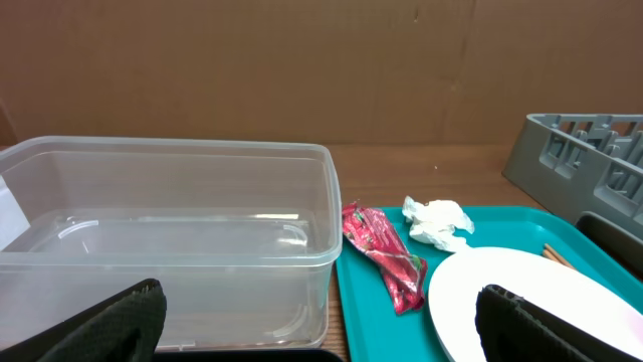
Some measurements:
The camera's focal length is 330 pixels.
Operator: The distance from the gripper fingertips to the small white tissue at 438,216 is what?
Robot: 317 millimetres
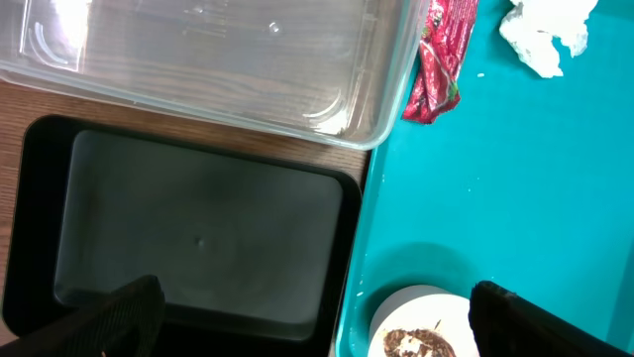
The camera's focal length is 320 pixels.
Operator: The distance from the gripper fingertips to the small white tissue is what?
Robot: 309 millimetres
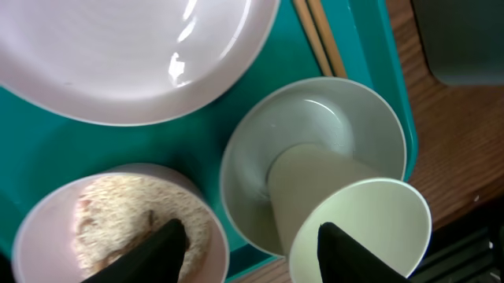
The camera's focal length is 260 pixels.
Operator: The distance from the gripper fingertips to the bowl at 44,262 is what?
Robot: 150 millimetres
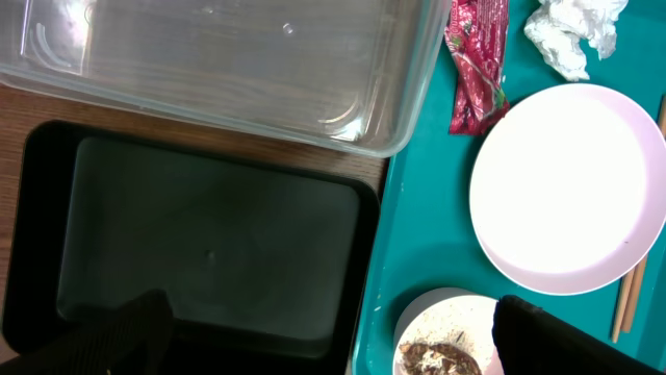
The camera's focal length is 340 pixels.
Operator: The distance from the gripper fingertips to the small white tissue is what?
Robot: 308 millimetres
